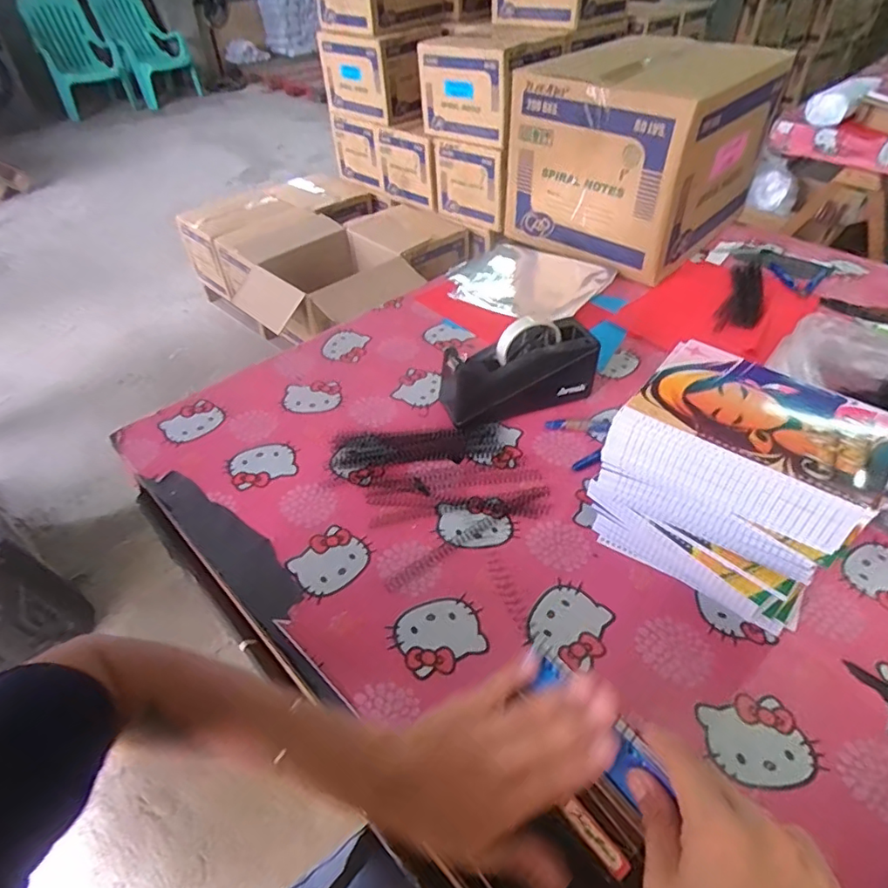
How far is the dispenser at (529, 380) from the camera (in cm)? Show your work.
Edge pixels: (439, 390), (599, 346)
Real span ~ 21.6 cm
Span in pixels = sqrt((599 - 439)**2 + (390 - 346)**2) = 166 px
Focal length ~ 560 px
Depth = focal length * real span / span in pixels = 560 * 21.6 / 166 = 72.9 cm
